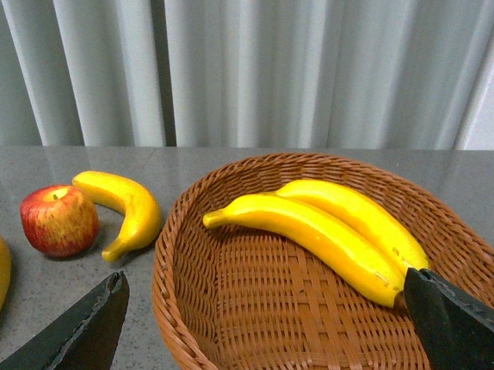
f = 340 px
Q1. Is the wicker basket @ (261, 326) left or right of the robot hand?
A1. Easy: right.

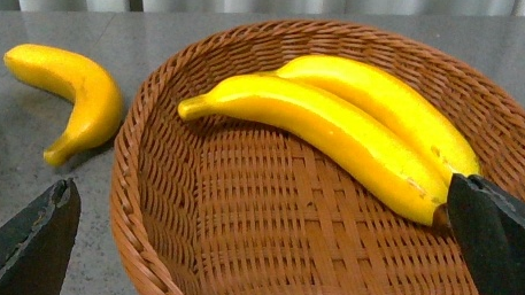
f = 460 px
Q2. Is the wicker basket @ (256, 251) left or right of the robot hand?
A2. Easy: right.

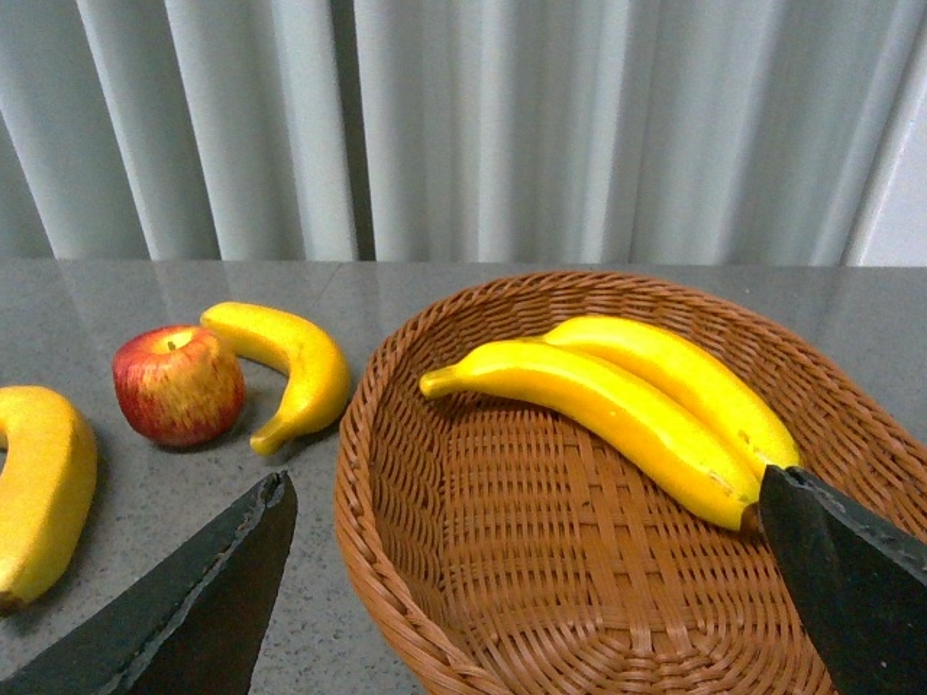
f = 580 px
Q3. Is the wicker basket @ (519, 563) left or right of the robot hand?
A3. Easy: right.

